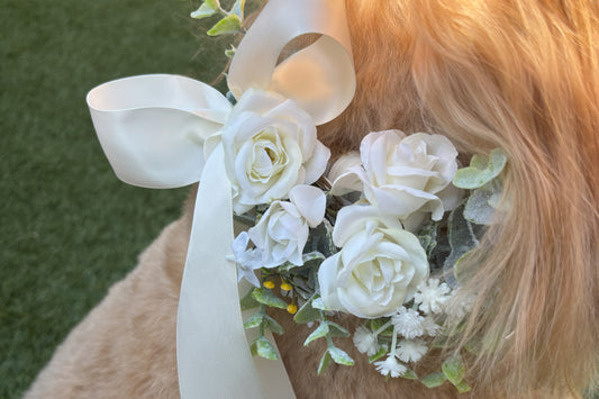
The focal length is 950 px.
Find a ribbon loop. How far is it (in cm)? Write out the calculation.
Location: (156, 127)
Edges: (93, 125), (219, 128)
Span in the image = sqrt((219 - 93)**2 + (128 - 125)**2) = 126 px
Real span ~ 6.9 cm
Depth = focal length * real span / span in the image = 950 * 6.9 / 126 = 52.0 cm
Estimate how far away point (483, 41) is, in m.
0.431
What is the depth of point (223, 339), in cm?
49.4
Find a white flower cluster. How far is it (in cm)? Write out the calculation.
Location: (411, 327)
Edges: (374, 363), (456, 290)
Span in the image = sqrt((456 - 374)**2 + (363 - 290)**2) = 110 px
Real span ~ 5.4 cm
Depth = focal length * real span / span in the image = 950 * 5.4 / 110 = 46.6 cm
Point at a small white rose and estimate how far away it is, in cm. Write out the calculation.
Location: (405, 173)
Edges: (341, 173), (452, 178)
Span in the image = sqrt((452 - 341)**2 + (178 - 173)**2) = 111 px
Real span ~ 5.3 cm
Depth = focal length * real span / span in the image = 950 * 5.3 / 111 = 45.4 cm
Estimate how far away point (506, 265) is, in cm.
43.5
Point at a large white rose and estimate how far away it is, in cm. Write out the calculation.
Location: (269, 148)
Edges: (263, 202), (275, 93)
Span in the image = sqrt((275 - 263)**2 + (202 - 93)**2) = 110 px
Real span ~ 5.5 cm
Depth = focal length * real span / span in the image = 950 * 5.5 / 110 = 47.5 cm
